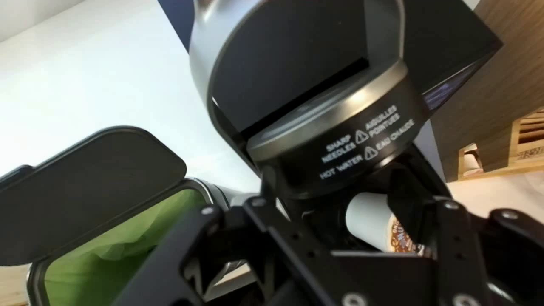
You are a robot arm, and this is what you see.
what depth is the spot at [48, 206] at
Roughly 298 millimetres.
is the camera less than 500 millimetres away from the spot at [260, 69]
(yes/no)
yes
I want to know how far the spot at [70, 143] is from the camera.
645 millimetres, roughly.
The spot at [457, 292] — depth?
Depth: 72 millimetres.
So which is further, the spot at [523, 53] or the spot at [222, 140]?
My answer is the spot at [222, 140].
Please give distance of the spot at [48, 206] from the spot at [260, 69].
They're about 241 millimetres apart.
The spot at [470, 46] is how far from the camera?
The spot at [470, 46] sits about 225 millimetres away.
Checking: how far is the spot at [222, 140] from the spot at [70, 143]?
Somewhere around 325 millimetres.
